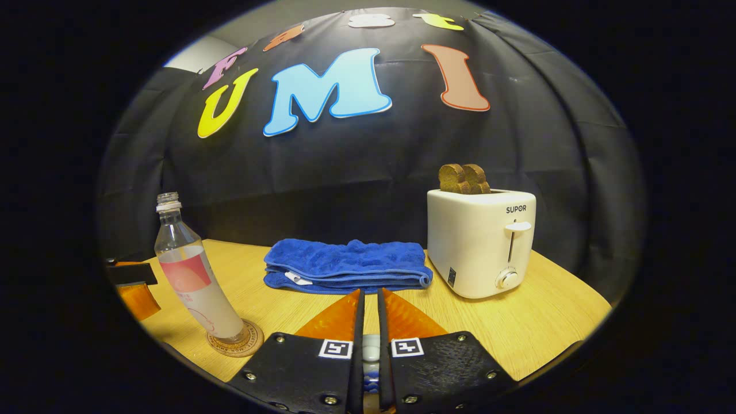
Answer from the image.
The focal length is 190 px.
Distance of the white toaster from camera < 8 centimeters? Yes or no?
no

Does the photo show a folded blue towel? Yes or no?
yes

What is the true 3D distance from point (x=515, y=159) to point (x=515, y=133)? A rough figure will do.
9 centimeters

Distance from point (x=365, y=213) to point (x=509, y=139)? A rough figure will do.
46 centimeters

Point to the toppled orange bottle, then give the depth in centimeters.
not in the image

